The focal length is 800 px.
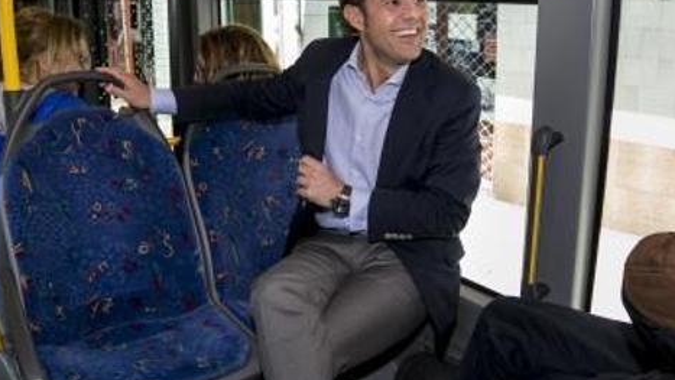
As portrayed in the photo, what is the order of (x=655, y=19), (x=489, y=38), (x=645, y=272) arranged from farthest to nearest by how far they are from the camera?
1. (x=489, y=38)
2. (x=655, y=19)
3. (x=645, y=272)

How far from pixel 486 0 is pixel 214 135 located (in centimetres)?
99

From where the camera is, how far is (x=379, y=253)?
2.32 meters

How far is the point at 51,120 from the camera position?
2404 millimetres

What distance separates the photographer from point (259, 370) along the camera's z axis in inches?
86.9

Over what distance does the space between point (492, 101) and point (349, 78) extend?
2.09ft

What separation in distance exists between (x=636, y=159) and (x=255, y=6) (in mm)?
2475

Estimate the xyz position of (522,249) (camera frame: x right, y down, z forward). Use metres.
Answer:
(0.64, 0.21, 2.72)

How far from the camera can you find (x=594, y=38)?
219 centimetres

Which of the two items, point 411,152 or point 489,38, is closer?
point 411,152

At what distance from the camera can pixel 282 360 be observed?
1.97 m

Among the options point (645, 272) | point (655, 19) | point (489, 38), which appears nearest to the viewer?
point (645, 272)

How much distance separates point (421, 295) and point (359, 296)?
187mm

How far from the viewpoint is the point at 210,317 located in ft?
8.31

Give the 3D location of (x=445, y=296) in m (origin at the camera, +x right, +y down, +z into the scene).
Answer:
(0.31, 0.30, 2.24)

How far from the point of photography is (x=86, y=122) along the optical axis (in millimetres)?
2461

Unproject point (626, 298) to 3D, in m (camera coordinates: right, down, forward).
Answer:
(0.48, 0.18, 1.30)

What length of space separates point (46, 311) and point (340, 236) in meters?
0.87

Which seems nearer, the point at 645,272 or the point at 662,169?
the point at 645,272

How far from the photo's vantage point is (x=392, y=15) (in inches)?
87.6

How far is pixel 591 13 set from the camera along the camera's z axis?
2.17 metres

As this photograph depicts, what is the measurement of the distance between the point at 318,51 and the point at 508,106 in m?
0.69
